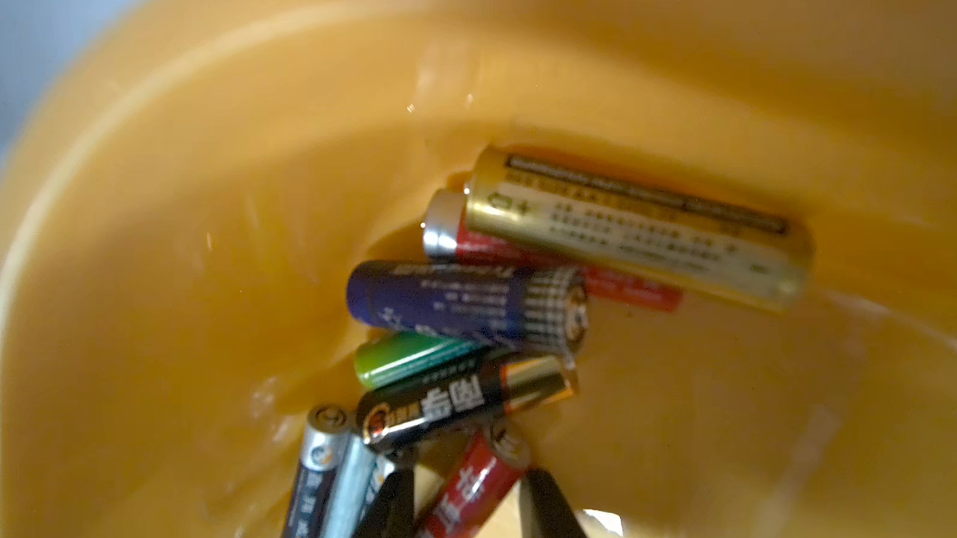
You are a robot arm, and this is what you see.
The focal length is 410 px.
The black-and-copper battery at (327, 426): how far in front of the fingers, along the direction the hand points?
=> Approximately 0.8 centimetres.
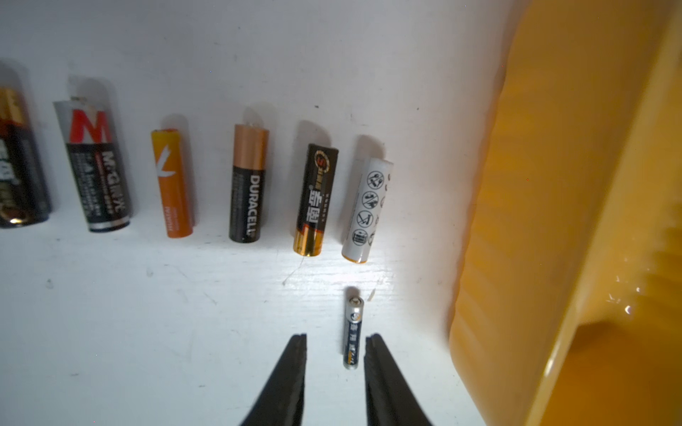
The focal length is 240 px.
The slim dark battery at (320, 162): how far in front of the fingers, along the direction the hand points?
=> Approximately 3.7 centimetres.
